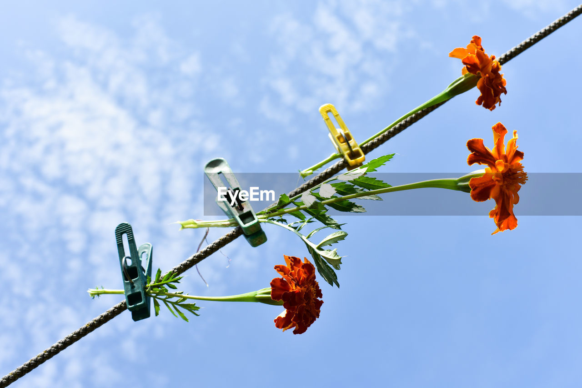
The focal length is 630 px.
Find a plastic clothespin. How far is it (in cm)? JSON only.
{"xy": [135, 271], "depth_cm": 41.9}
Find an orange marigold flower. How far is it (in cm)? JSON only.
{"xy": [498, 176], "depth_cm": 37.3}
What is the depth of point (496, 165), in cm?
37.3
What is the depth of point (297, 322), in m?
0.394
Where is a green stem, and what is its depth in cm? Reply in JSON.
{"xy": [423, 183], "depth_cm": 40.0}
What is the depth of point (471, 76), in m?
0.425
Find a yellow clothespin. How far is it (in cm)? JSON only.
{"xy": [342, 137], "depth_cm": 46.2}
